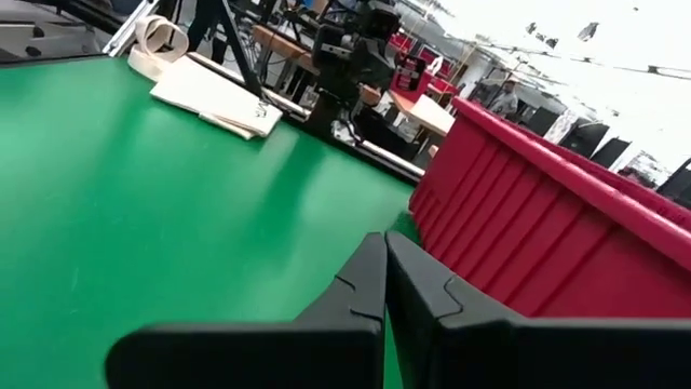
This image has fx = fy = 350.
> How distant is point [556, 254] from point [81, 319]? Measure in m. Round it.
Roughly 0.37 meters.
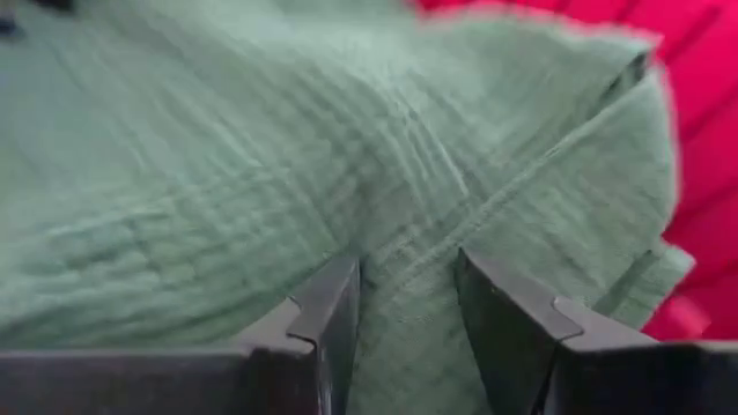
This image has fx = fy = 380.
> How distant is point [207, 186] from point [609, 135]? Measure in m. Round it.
Roughly 0.12 meters.
